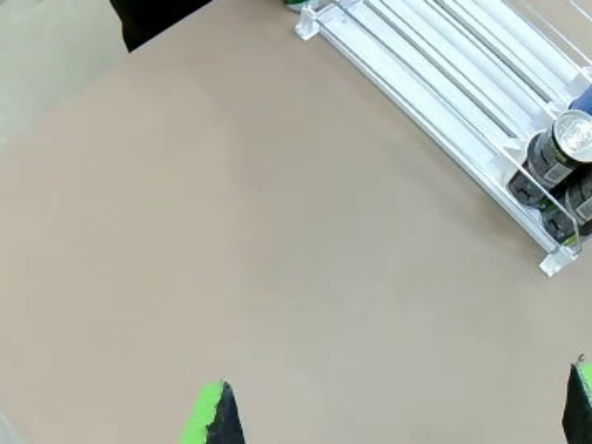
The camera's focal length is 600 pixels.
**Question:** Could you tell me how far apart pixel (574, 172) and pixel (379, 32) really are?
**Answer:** 27.1 centimeters

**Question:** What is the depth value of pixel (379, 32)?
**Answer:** 64.9 centimeters

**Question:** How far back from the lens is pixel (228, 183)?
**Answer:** 57.8 centimeters

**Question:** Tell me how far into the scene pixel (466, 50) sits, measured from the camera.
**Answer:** 65.1 centimeters

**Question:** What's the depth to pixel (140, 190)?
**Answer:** 56.8 centimeters

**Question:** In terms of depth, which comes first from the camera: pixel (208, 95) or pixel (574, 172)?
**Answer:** pixel (574, 172)

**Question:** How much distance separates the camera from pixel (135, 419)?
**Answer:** 49.6 centimeters

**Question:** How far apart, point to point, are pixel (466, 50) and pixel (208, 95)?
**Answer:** 29.5 centimeters

